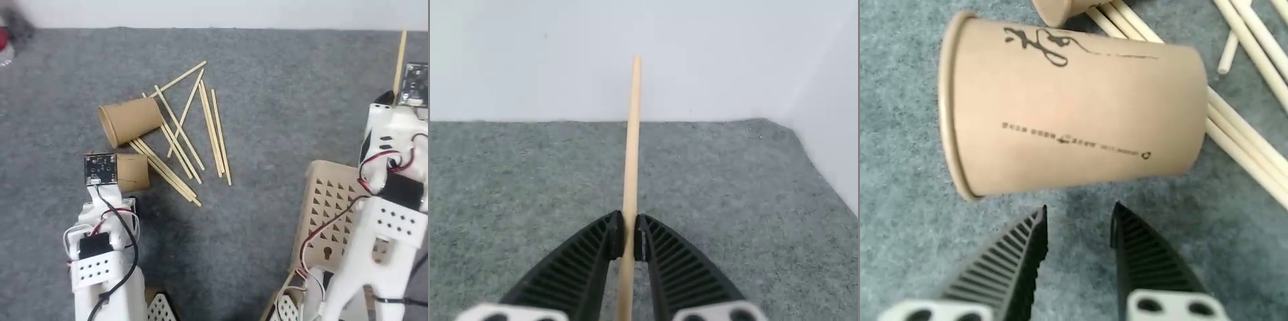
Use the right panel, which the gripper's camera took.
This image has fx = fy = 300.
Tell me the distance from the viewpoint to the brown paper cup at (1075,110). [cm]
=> 9.1 centimetres
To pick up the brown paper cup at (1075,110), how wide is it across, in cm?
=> 5.2 centimetres
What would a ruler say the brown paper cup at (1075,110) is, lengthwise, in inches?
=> 3.3 inches
